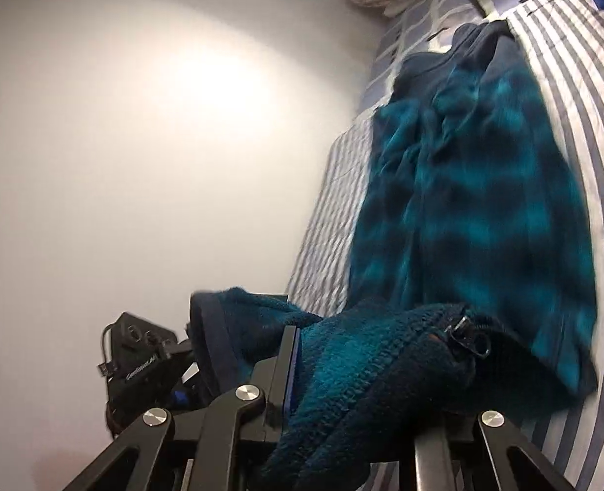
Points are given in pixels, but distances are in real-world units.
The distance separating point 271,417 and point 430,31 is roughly 73 centimetres.
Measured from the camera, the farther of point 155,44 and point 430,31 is point 155,44.
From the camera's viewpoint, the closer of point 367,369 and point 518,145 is point 367,369.
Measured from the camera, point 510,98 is 20 centimetres away.
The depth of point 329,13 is 78 centimetres.
